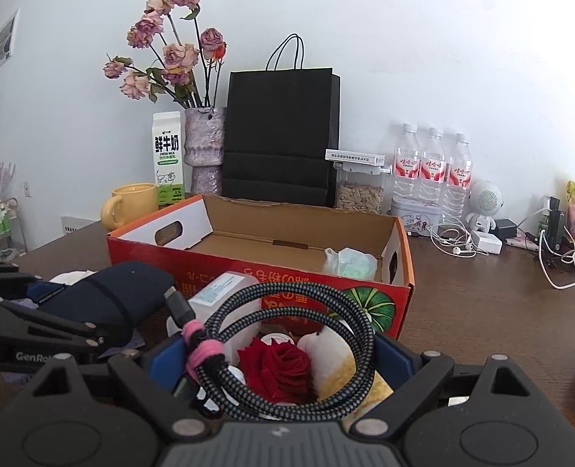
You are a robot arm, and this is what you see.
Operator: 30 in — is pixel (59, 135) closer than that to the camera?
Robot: No.
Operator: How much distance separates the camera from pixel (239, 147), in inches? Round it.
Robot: 28
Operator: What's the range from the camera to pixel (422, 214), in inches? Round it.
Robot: 23
